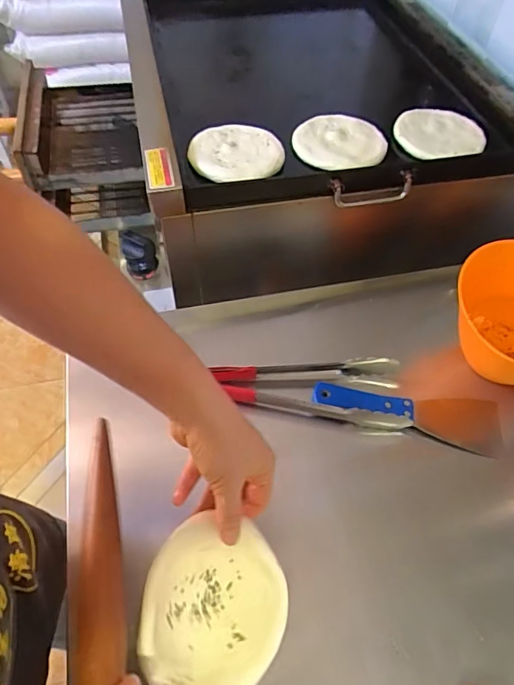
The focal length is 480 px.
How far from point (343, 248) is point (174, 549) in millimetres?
474

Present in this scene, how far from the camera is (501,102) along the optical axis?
2.431ft

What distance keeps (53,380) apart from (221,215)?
1.009 m

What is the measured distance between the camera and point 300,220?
656 mm

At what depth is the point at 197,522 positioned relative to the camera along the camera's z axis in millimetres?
390

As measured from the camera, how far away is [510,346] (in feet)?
1.954

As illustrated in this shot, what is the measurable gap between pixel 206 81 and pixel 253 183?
0.332m

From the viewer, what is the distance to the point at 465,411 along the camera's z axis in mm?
584

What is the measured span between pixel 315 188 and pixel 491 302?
0.880 ft

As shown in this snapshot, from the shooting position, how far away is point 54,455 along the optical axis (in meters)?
1.282

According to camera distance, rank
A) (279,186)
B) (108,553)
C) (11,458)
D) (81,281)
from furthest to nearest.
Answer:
(11,458)
(279,186)
(108,553)
(81,281)

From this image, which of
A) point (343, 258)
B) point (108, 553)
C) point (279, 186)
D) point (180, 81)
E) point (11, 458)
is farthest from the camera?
point (11, 458)

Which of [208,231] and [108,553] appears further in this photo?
[208,231]

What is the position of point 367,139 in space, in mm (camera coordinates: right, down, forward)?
(158, -290, 691)

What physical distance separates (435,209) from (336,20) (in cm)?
59.5

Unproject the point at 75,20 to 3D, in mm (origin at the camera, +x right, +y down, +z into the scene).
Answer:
(-593, -1052, 1576)

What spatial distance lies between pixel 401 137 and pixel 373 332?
0.301 meters

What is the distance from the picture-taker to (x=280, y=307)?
77.0 cm

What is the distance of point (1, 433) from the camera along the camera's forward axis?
1.328 m

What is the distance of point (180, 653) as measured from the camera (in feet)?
1.233

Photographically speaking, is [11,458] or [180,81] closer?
[180,81]

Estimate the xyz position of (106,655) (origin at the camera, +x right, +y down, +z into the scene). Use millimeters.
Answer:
(-100, 209, 323)

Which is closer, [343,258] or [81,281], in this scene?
[81,281]
